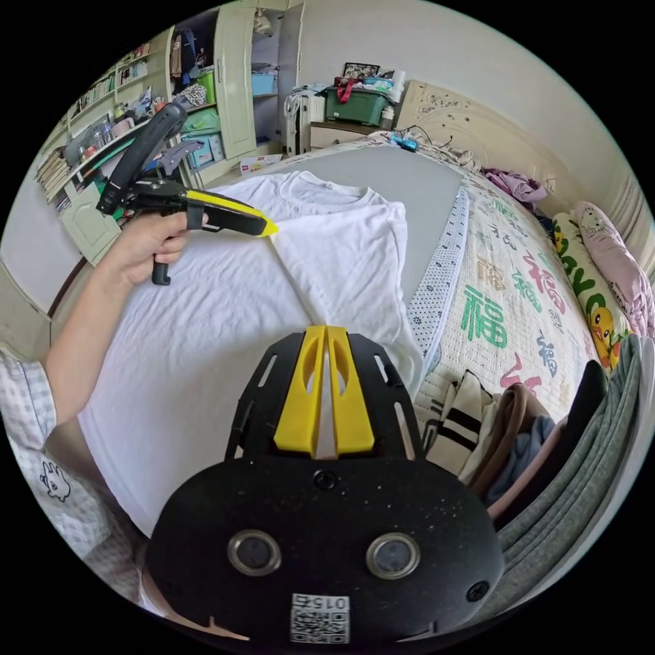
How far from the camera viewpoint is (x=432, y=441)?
7.02 inches

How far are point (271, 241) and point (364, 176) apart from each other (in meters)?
0.408

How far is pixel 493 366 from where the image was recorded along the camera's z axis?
0.713ft

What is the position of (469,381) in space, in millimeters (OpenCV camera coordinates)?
(170, 61, 191)

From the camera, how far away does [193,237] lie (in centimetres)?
27.5

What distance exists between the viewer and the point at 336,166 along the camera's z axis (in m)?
0.483

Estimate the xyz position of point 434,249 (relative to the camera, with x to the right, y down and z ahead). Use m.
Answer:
(0.200, -0.153, 0.309)

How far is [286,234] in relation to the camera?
28.1cm

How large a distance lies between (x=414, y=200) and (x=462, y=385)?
17.84 inches

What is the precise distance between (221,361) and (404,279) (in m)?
0.264

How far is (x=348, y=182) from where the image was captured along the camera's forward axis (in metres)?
0.413

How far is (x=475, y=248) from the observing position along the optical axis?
34.2 cm

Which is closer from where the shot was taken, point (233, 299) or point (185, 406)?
point (185, 406)

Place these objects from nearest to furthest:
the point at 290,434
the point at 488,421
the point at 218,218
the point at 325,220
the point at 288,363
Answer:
the point at 290,434 → the point at 288,363 → the point at 488,421 → the point at 218,218 → the point at 325,220

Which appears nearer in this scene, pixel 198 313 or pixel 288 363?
pixel 288 363

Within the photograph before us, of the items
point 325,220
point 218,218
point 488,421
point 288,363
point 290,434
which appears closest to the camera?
point 290,434

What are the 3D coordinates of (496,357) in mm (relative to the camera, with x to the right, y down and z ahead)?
(256, 40, 223)

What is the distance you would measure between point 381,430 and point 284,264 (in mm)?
243

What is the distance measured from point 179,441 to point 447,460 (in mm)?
281

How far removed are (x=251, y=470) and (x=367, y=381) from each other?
0.057 m

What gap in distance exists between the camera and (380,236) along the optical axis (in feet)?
0.957

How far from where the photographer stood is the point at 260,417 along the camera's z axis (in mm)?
66

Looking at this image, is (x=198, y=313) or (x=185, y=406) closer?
(x=185, y=406)
